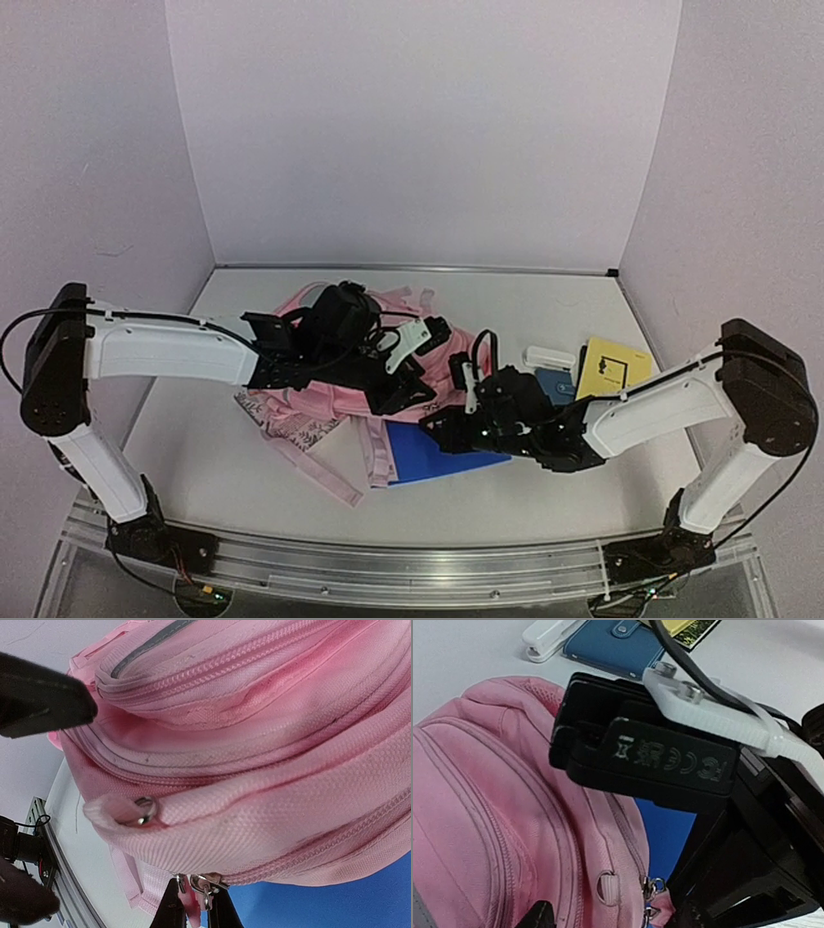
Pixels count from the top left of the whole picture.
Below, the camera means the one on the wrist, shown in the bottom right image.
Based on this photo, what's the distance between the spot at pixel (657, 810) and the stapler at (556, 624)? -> 23.0 cm
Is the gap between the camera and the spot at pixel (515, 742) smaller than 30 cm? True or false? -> true
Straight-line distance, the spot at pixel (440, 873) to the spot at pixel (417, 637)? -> 42.4 cm
